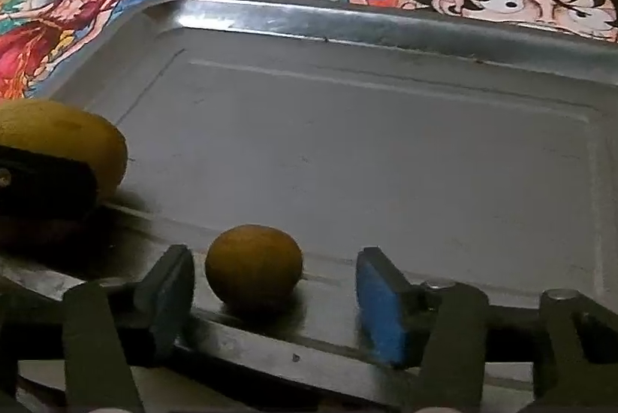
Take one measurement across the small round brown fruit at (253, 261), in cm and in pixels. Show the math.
Real size ≈ 2.8 cm
Endpoints: (253, 225), (253, 314)
Size in the image = 314 - 225 = 89 px
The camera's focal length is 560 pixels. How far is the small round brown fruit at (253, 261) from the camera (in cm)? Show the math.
Distance = focal length * real size / size in the image = 560 * 2.8 / 89 = 17.6 cm
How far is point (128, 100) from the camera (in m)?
0.266
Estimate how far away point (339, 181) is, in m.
0.218
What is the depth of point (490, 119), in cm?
23.6
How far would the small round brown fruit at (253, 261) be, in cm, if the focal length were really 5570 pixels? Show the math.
Distance = focal length * real size / size in the image = 5570 * 2.8 / 89 = 175.2 cm
